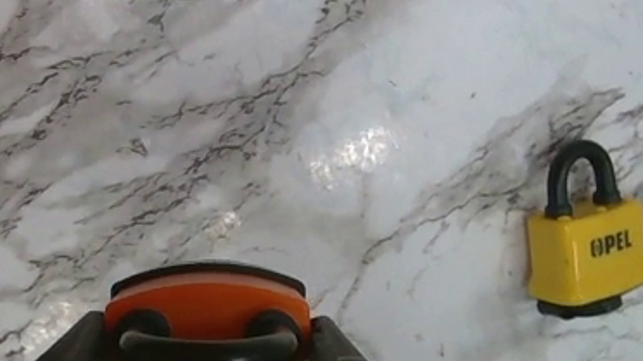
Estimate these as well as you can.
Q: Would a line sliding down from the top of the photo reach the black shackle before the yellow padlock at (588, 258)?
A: Yes.
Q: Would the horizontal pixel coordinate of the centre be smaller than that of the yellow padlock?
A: Yes.
